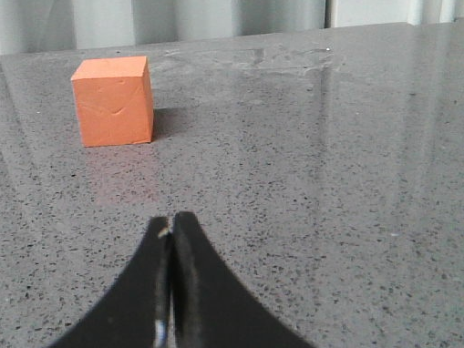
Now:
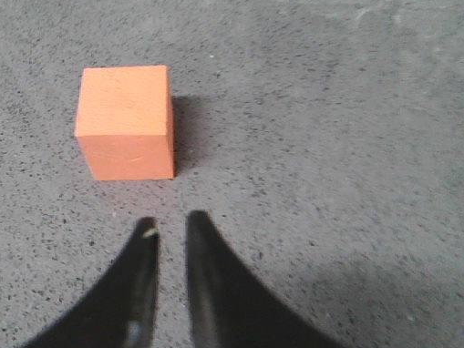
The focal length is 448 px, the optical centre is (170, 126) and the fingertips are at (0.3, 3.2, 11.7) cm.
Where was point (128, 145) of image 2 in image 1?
[111, 92]
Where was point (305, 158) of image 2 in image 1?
[263, 128]
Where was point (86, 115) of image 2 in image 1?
[81, 72]
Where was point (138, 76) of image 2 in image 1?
[124, 60]
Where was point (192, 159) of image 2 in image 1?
[168, 133]
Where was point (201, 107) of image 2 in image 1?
[178, 112]
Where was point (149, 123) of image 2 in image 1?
[129, 72]
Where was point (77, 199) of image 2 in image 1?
[65, 156]
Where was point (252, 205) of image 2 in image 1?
[218, 150]
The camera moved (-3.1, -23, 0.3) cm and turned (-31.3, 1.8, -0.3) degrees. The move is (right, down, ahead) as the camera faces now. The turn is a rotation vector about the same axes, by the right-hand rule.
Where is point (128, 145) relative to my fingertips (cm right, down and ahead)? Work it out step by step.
In image 1: (111, 92)
Lens distortion: small
Without the rotation = (111, 92) rotated by (31.3, -1.8, 0.3) degrees = (82, -197)
Parallax in y = -197 - 145 = -342 px
Pixels from centre = -197 - 126 = -323 px
Depth = (focal length * move down - pixels from centre * move ahead) / parallax = (448 * (-23) - (-323) * 0.3) / (-342) = (-10304 - (-96.9)) / (-342) = -10207.1 / (-342) = 29.8 cm
Right of the camera = (x - centre x) * depth / focal length = (128 - 170) * 29.8 / 448 = -2.8 cm
Down from the camera = (y - centre y) * depth / focal length = (145 - 126) * 29.8 / 448 = 1.3 cm
Offset = (right, down, depth) - fingertips = (-2.8, 1.3, 29.8) - (0.3, 3.2, 11.7) = (-3.1, -1.9, 18.1) cm
Would closing now pinch that exact spot? no
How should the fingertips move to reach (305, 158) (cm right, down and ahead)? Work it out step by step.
In image 1: (263, 128)
Lens distortion: small
Without the rotation = (263, 128) rotated by (31.3, -1.8, 0.3) degrees = (263, -142)
Parallax in y = -142 - 158 = -300 px
Pixels from centre = -142 - 126 = -268 px
Depth = (focal length * move down - pixels from centre * move ahead) / parallax = (448 * (-23) - (-268) * 0.3) / (-300) = (-10304 - (-80.4)) / (-300) = -10223.6 / (-300) = 34.1 cm
Right of the camera = (x - centre x) * depth / focal length = (305 - 170) * 34.1 / 448 = 10.3 cm
Down from the camera = (y - centre y) * depth / focal length = (158 - 126) * 34.1 / 448 = 2.4 cm
Offset = (right, down, depth) - fingertips = (10.3, 2.4, 34.1) - (0.3, 3.2, 11.7) = (10.0, -0.8, 22.4) cm
Would closing now pinch that exact spot? no
